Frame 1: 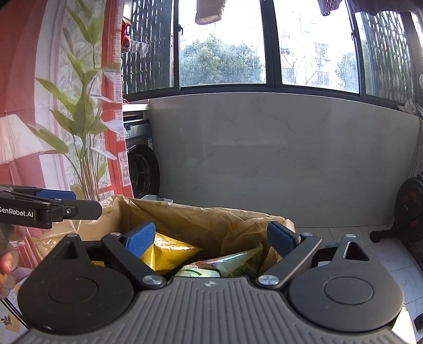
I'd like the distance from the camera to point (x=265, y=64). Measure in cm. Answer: 122.2
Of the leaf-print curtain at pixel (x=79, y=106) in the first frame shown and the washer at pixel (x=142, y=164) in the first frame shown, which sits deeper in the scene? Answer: washer
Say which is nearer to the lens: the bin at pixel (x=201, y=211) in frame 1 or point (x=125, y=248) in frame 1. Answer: point (x=125, y=248) in frame 1
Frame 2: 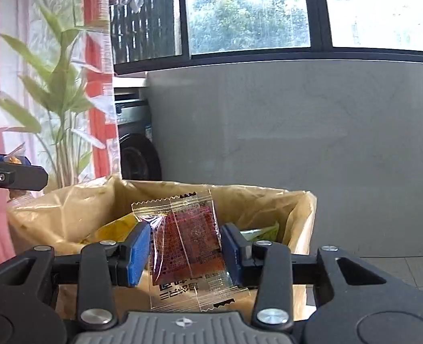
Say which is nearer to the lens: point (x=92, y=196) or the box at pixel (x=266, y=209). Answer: box at pixel (x=266, y=209)
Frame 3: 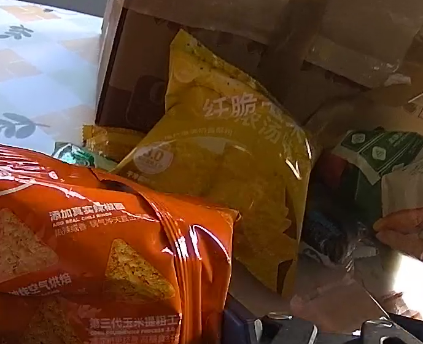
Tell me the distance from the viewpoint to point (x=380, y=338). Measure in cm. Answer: 9.2
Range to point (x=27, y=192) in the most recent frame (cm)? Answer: 11.0
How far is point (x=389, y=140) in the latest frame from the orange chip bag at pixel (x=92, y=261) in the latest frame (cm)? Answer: 22.4
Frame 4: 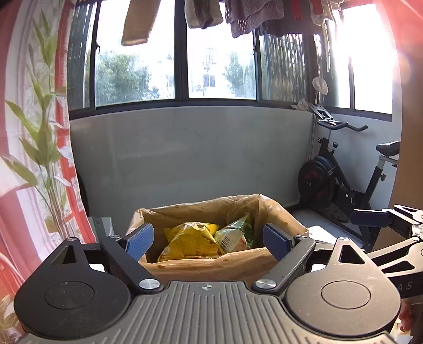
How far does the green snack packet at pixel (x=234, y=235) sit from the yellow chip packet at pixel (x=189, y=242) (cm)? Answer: 8.4
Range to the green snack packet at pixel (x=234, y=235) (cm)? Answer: 35.5
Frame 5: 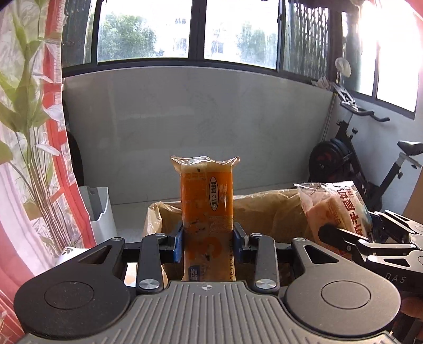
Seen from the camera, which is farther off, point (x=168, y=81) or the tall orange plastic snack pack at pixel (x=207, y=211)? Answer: point (x=168, y=81)
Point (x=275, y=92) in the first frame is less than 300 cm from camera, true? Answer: yes
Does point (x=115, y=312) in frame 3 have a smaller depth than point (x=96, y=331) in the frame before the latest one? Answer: no
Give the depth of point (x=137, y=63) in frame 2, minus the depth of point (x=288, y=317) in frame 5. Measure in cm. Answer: 158.5
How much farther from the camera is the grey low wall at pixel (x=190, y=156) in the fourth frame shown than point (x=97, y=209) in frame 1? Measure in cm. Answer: 135.0
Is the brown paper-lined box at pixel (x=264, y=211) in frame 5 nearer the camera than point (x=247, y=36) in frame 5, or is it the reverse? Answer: brown paper-lined box at pixel (x=264, y=211) in frame 5
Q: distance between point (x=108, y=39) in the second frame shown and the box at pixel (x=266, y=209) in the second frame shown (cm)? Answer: 74.1
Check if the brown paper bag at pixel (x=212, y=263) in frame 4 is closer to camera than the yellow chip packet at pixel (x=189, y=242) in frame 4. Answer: yes
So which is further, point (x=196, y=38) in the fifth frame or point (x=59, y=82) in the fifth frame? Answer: point (x=196, y=38) in the fifth frame
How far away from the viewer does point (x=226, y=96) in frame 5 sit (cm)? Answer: 128.5
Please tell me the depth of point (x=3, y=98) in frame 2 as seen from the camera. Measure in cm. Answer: 52.9
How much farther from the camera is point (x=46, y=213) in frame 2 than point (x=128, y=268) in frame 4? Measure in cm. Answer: 24.3
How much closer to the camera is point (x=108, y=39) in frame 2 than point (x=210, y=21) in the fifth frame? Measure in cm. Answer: 29.9
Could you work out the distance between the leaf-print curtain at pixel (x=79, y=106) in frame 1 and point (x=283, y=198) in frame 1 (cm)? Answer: 132.5
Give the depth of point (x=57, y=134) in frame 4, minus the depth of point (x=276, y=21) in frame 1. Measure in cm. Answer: -54.8
